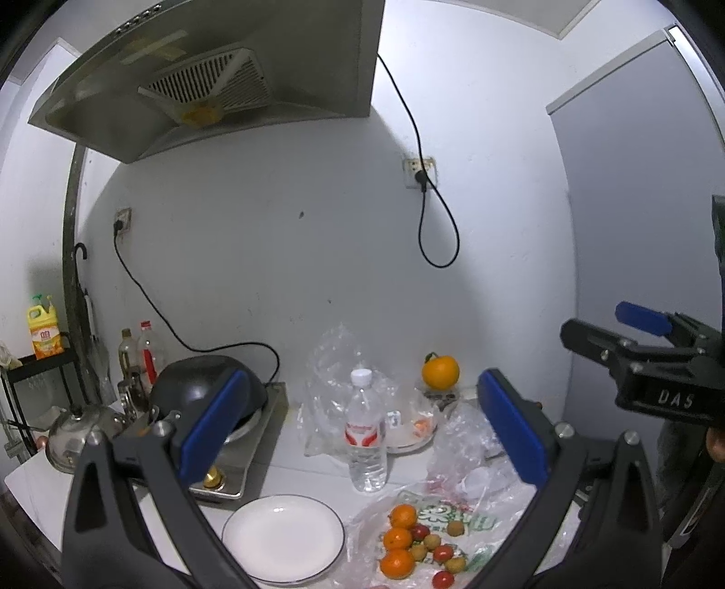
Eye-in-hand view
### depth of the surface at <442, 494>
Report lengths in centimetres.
32.2 cm.

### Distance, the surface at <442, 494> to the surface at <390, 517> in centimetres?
8.5 cm.

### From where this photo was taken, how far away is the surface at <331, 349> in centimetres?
56.9 cm.

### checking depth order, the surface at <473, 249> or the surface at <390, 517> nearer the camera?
The surface at <390, 517>.

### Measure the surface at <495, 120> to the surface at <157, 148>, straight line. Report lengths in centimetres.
114.3 cm.

